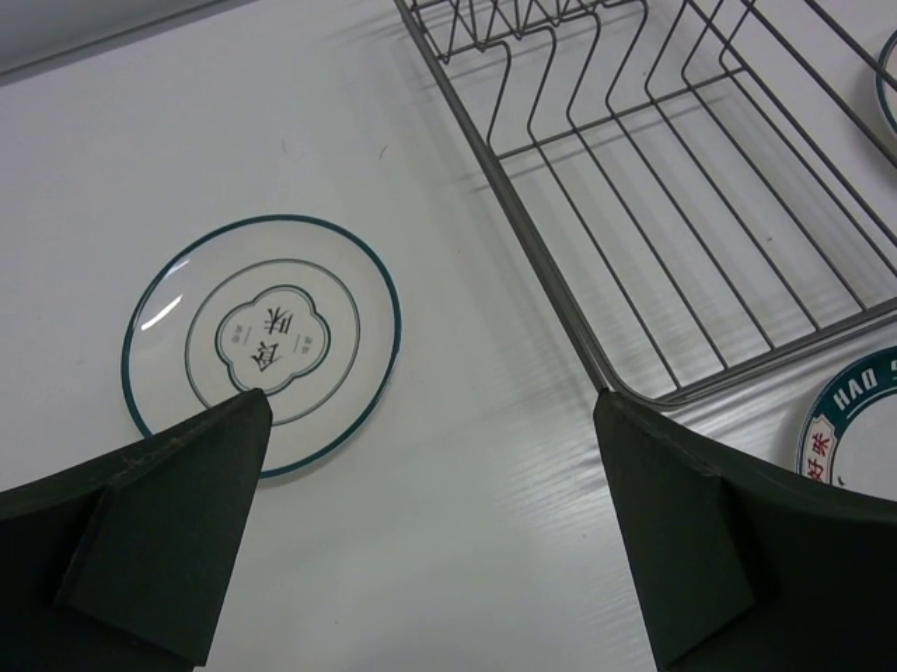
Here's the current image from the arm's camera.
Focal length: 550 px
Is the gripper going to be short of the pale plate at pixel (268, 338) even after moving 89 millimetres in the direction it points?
Yes
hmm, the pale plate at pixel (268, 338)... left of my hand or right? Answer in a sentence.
For the pale plate at pixel (268, 338), it's left.
